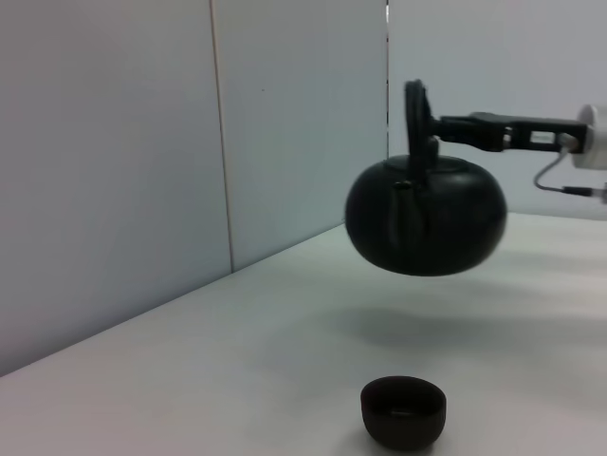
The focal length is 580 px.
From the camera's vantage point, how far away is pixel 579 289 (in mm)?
582

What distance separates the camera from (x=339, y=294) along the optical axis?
0.61 metres

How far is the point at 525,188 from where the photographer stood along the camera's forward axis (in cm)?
88.4

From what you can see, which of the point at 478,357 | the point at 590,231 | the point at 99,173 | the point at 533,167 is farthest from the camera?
the point at 533,167

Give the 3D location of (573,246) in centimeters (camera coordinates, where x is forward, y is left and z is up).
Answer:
(72.0, -34.1, -2.0)

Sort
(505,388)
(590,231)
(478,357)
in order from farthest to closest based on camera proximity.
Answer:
(590,231)
(478,357)
(505,388)

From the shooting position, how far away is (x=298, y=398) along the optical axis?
41.2 cm

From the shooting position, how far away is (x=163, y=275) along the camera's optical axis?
0.61 metres

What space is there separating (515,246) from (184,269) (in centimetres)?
41.2

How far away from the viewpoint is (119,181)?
0.55 metres

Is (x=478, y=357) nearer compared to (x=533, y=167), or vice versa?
(x=478, y=357)

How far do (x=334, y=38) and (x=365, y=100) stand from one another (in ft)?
0.41

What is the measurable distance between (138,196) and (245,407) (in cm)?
25.5

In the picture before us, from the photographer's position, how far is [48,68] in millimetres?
480

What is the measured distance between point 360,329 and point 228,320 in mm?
129

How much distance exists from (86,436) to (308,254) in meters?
0.41

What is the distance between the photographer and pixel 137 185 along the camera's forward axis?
0.57 meters

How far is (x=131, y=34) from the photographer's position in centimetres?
53.9

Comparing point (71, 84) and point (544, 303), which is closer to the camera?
point (71, 84)

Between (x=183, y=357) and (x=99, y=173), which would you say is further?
(x=99, y=173)

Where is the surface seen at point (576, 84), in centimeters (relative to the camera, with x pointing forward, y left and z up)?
(80.8, -38.6, 20.2)

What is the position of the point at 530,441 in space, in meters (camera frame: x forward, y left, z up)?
(0.352, -0.141, -0.127)

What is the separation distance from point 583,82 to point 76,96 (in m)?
0.66
